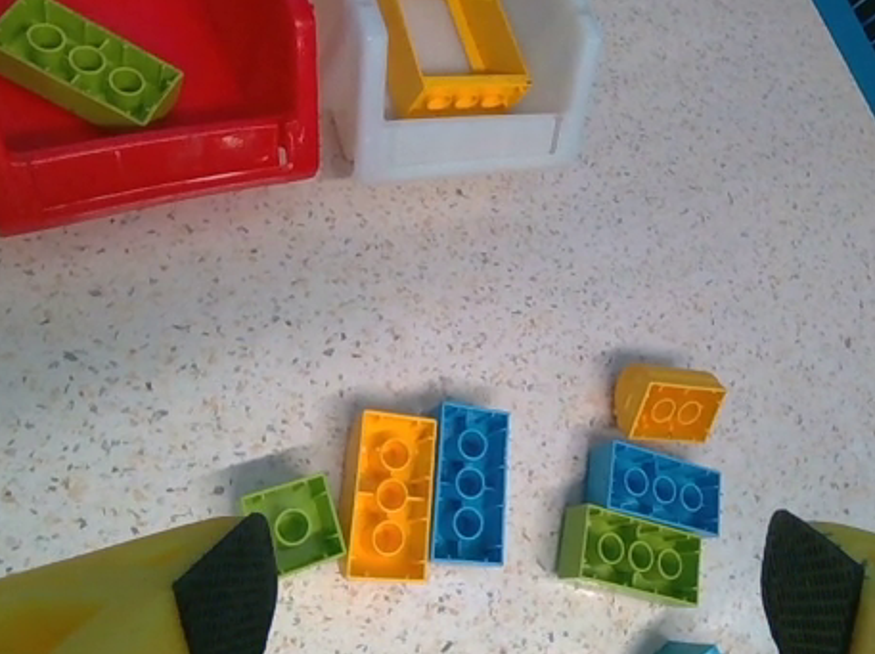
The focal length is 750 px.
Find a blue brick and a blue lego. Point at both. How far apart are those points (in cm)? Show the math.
Blue brick: at (470, 473), depth ≈ 31.1 cm
Blue lego: at (640, 482), depth ≈ 34.7 cm
Gap across the image ≈ 7.9 cm
Depth gap = 34.7 - 31.1 = 3.6 cm
Total distance = √(gap across the image² + depth gap²) = √(7.9² + 3.6²) = 8.7 cm
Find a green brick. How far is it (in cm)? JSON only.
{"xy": [41, 46], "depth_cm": 29.6}
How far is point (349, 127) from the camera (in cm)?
33.0
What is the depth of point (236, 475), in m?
0.288
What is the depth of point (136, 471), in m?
0.273
